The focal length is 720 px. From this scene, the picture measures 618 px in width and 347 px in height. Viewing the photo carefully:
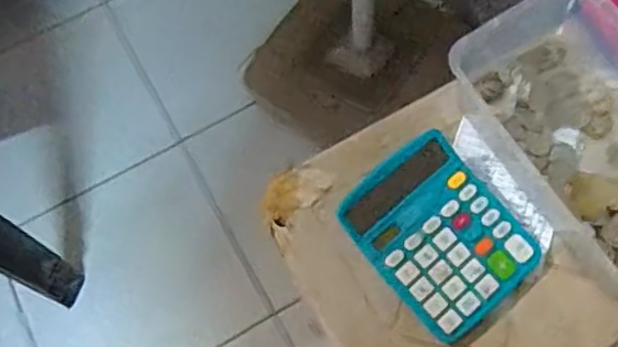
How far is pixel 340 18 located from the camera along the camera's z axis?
1.406 m

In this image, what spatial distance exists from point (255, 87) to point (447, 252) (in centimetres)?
88.5

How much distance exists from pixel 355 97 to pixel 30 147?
0.674 m

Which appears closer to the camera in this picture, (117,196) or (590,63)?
(590,63)

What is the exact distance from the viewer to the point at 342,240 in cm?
62.0

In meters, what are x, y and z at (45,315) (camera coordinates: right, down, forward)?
(-0.479, 0.257, 1.349)

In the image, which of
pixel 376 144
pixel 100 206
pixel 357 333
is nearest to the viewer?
pixel 357 333

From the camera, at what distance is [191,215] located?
141.5 cm

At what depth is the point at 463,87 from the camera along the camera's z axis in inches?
24.63

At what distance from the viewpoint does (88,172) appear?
1.445 m

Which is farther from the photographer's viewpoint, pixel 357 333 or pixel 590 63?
pixel 590 63

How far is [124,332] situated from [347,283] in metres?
0.876

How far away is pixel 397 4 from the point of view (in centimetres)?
143.0

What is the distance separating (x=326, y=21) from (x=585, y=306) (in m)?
0.926

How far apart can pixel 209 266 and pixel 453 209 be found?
0.866m

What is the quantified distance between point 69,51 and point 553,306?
1.197 meters

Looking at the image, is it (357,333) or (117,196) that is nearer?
(357,333)

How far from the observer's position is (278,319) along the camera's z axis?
1307 mm

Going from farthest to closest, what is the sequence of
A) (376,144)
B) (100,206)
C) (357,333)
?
1. (100,206)
2. (376,144)
3. (357,333)

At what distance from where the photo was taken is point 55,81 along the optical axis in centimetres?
150.1

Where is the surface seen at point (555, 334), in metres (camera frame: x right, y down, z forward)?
(0.207, 0.134, 0.603)

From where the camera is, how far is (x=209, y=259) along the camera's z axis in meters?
1.405

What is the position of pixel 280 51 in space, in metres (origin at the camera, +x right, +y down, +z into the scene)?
(-0.055, -0.242, 1.421)
